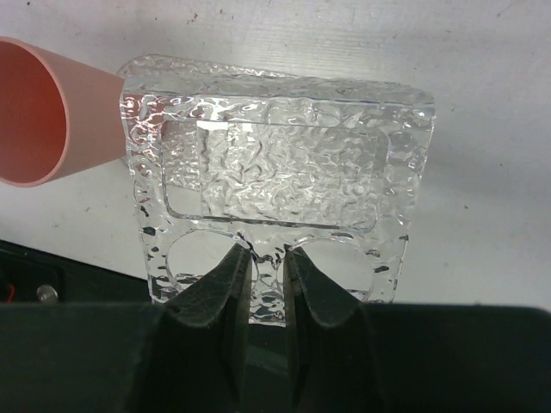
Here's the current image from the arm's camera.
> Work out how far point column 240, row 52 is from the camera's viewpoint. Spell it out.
Two hundred eighty-eight millimetres
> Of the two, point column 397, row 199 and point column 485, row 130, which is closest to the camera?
Point column 397, row 199
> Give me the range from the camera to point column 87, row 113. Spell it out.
Two hundred seven millimetres
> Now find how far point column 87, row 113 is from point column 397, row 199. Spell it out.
One hundred eighty-nine millimetres
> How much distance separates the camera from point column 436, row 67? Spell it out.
Two hundred fifty-six millimetres
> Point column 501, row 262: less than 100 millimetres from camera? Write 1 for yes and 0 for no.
0
